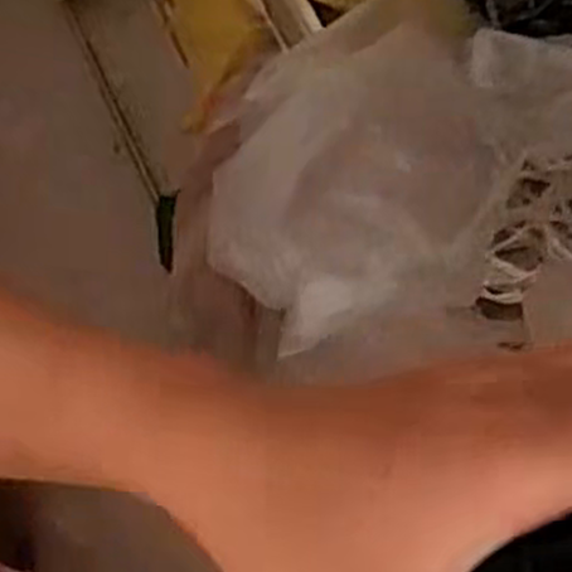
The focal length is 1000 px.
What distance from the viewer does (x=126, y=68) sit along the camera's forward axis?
170.1 cm

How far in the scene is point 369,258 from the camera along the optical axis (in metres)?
0.294

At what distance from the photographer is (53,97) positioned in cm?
180.8

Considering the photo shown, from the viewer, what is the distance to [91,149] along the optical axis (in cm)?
179.3

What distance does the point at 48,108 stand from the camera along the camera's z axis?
181.7 centimetres

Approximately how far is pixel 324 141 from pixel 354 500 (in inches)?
5.53

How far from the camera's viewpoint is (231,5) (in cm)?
90.3

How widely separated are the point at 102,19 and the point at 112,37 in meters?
0.033

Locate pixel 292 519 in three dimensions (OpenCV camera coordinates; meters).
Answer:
(0.002, 0.053, 0.224)

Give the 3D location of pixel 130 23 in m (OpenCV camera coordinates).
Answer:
(-0.238, -0.411, 1.697)

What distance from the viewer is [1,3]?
6.085ft

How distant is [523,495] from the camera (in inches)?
8.12

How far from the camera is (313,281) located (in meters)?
0.286

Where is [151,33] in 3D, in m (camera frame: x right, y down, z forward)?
(-0.203, -0.392, 1.674)
